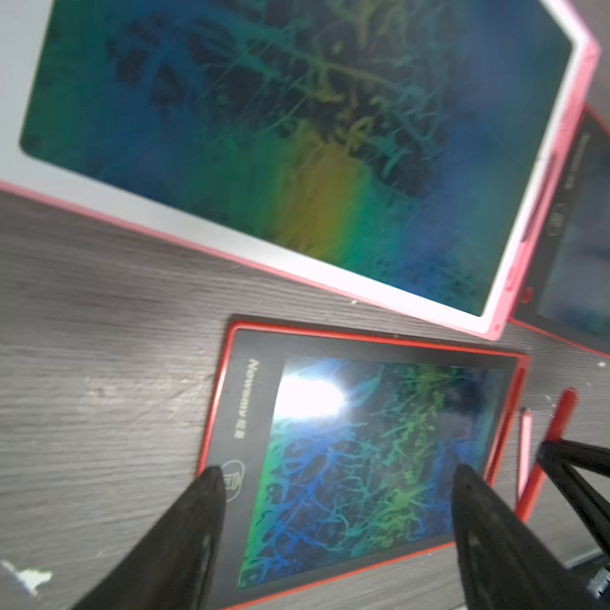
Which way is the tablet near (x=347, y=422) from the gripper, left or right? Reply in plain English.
I'd say right.
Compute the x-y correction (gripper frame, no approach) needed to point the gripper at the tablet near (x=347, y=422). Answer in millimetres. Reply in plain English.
It's 11mm to the right and 52mm down in the gripper's frame.
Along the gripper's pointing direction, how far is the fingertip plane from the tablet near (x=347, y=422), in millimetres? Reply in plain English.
74mm in the pointing direction.
